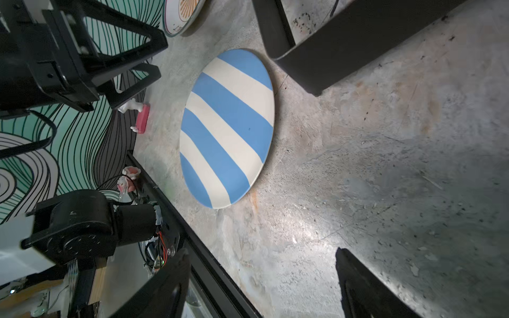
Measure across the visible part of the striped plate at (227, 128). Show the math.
True size ≈ 19.9 cm
Opposite edges: (211, 207), (242, 50)
Size in pixels = √((242 - 211)² + (207 - 50)²) = 160 px
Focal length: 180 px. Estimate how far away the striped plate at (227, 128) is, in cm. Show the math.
Depth = focal length · true size / size in pixels = 180 · 19.9 / 160 = 22.4 cm
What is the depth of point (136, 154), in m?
0.495
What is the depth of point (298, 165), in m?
0.173
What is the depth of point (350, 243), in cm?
13.8
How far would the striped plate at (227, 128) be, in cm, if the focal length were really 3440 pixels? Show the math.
Depth = focal length · true size / size in pixels = 3440 · 19.9 / 160 = 427.9 cm
